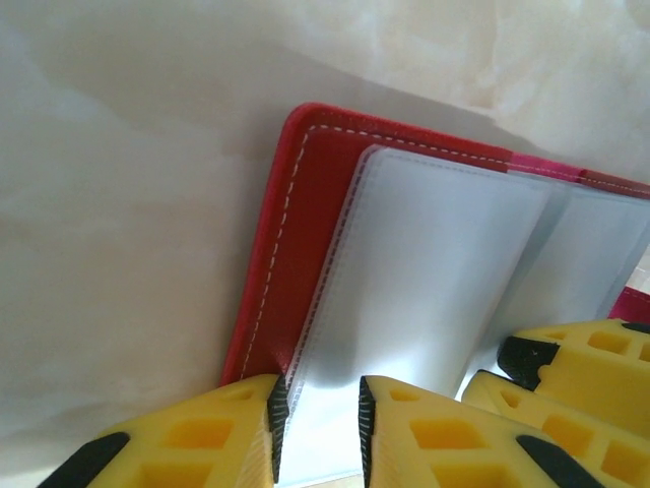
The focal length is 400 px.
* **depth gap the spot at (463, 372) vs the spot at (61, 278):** 6 centimetres
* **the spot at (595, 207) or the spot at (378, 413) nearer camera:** the spot at (378, 413)
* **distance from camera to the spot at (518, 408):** 10 centimetres
